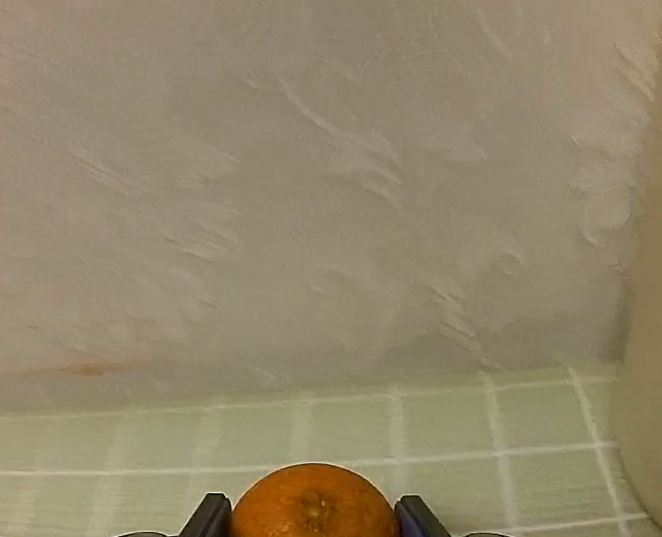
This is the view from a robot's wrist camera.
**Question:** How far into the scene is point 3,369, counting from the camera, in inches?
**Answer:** Around 11.3 inches.

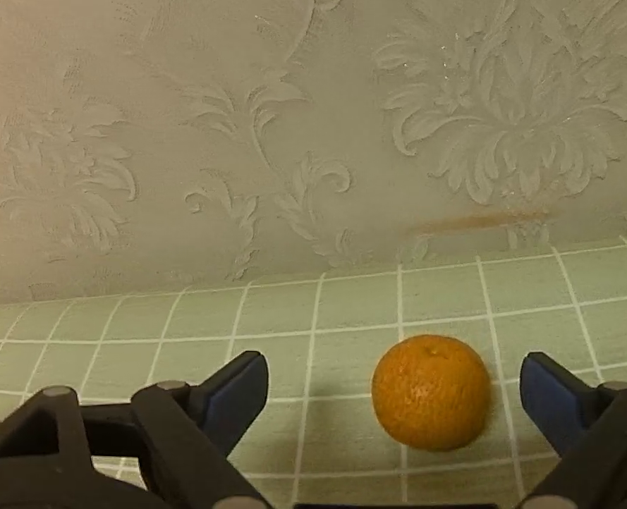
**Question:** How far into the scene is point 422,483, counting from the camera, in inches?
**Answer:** Around 6.2 inches.

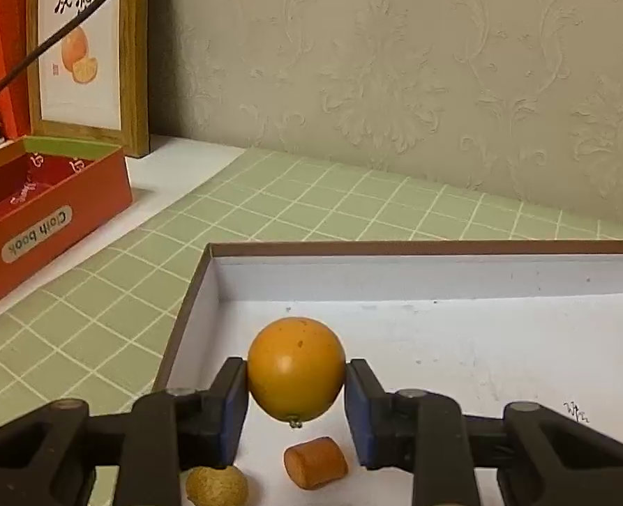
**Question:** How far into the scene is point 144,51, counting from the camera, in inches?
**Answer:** Around 21.6 inches.

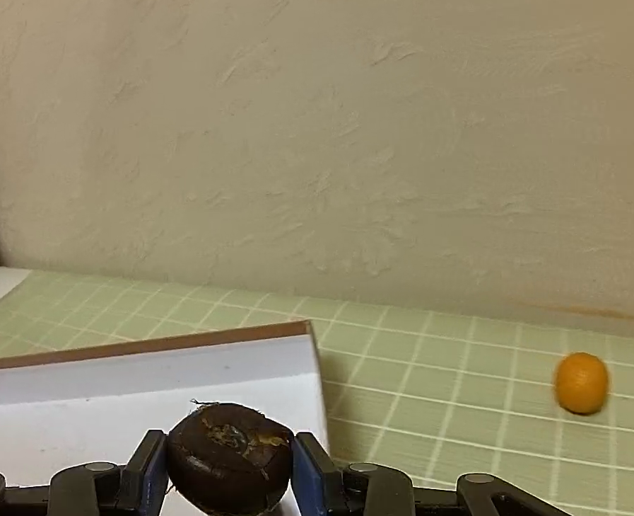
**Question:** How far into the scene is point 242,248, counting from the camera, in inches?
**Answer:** Around 20.4 inches.

